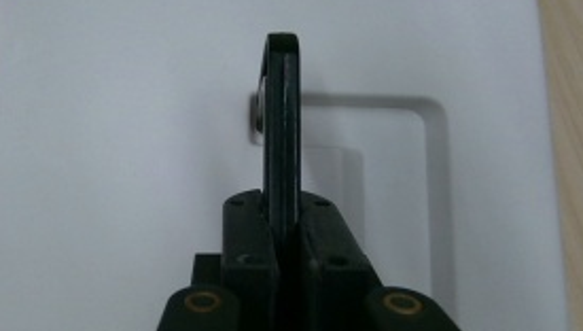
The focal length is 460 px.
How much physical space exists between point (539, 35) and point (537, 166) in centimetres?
5.0

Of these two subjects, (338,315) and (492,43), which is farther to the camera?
(492,43)

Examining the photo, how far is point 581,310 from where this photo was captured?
0.17 metres

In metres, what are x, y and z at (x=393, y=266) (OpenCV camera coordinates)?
(0.035, 0.036, 0.166)

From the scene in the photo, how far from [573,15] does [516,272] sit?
10.4cm

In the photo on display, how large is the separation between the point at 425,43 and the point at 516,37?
3.5 cm

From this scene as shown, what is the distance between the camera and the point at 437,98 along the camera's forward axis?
0.583 feet

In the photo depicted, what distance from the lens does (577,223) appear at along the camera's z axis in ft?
0.59

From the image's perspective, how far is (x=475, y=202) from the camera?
0.17 metres

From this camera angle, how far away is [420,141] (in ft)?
0.58

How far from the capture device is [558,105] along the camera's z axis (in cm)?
19.0

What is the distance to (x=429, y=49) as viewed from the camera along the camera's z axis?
180 mm

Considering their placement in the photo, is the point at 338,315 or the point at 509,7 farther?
the point at 509,7

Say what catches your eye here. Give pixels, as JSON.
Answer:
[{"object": "lid", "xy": [119, 151]}]

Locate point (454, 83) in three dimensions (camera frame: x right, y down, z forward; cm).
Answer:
(5.8, -2.9, 17.9)

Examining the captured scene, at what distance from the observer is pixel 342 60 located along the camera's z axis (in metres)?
0.17

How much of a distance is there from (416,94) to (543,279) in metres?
0.08
